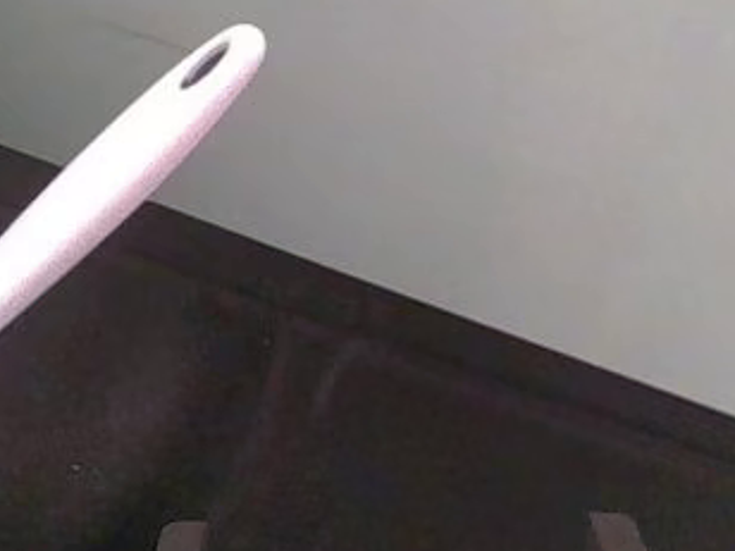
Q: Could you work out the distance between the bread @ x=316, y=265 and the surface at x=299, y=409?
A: not found
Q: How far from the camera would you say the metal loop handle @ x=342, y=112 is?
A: not visible
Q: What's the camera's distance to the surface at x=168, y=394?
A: 0.34 metres
